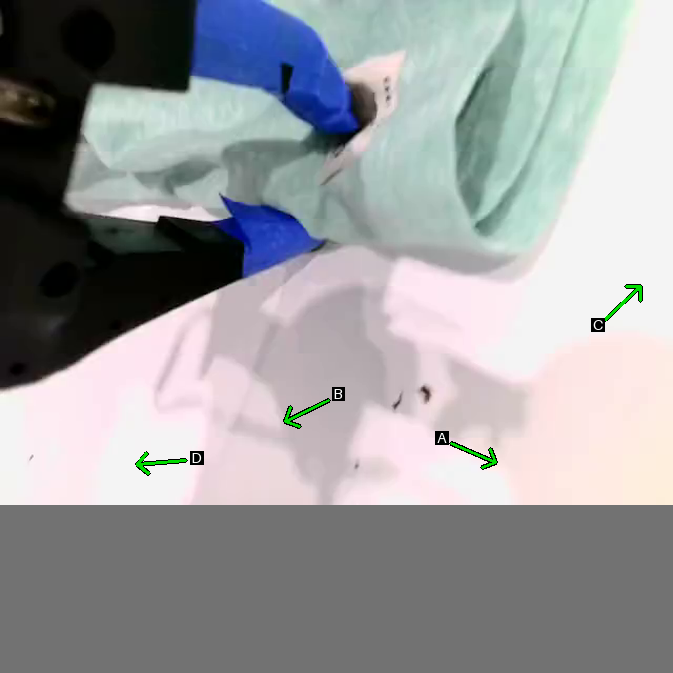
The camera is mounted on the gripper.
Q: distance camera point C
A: It's about 7.5 cm away.
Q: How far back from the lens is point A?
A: I'd say 8.5 cm.
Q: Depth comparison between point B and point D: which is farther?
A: My answer is point D.
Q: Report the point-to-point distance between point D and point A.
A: roughly 11.5 cm
